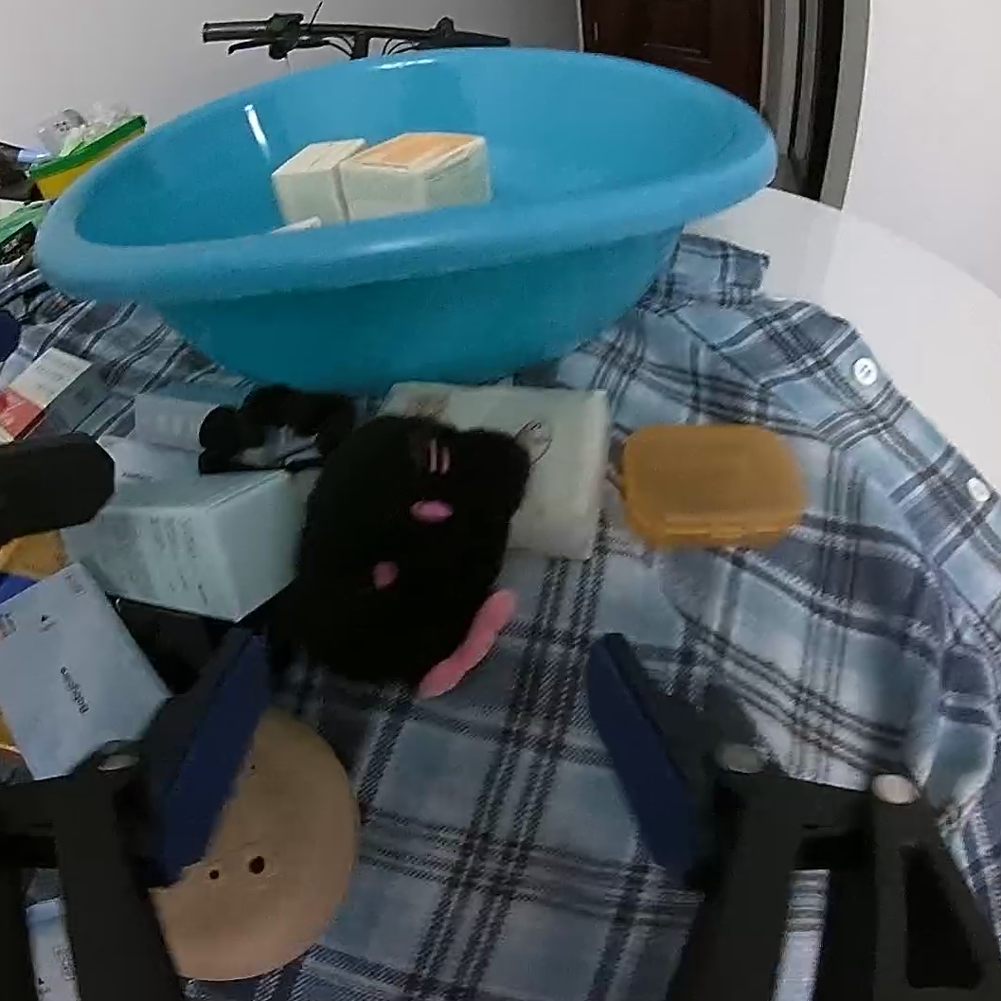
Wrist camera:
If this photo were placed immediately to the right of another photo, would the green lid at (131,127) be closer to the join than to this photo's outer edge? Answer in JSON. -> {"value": "yes"}
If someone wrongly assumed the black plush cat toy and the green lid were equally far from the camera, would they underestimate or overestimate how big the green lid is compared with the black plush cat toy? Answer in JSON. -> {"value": "underestimate"}
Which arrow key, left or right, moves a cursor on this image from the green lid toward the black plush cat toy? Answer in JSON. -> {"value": "right"}
